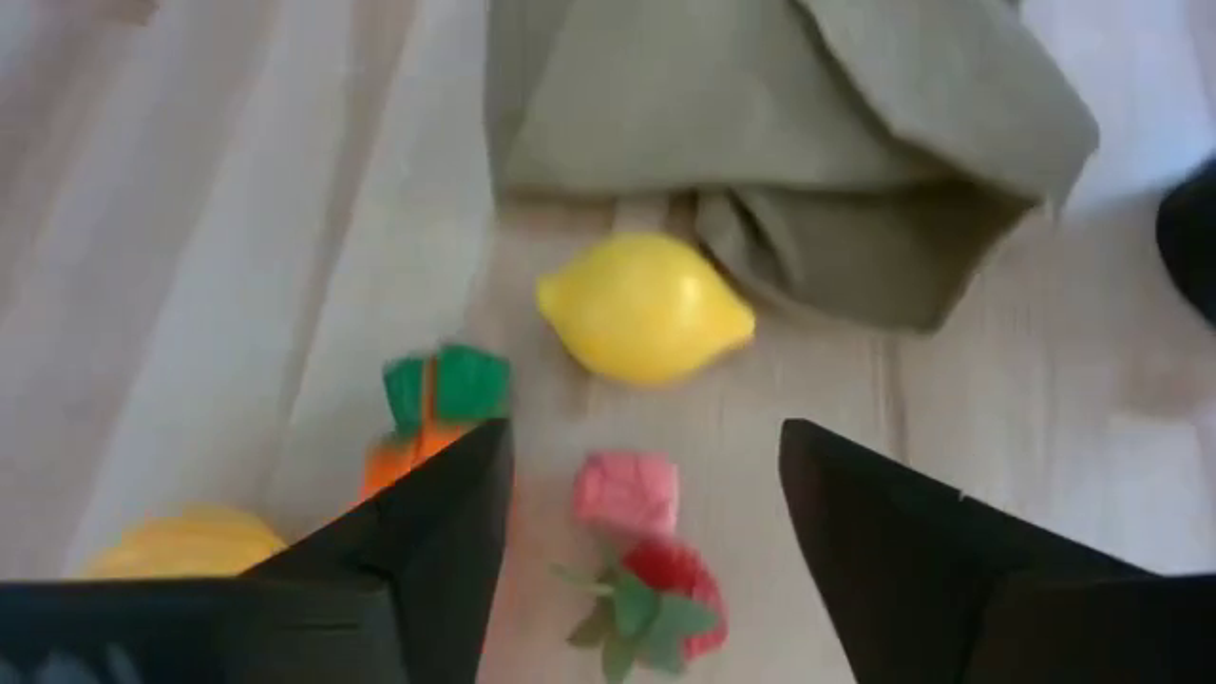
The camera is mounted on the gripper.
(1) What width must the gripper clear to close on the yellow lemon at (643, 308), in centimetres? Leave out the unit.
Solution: 4.6
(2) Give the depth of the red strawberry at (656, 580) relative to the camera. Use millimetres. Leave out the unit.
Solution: 150
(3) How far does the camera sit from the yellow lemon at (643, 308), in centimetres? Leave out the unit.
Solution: 16.3
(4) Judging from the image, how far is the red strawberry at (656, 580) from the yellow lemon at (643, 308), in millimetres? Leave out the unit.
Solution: 68
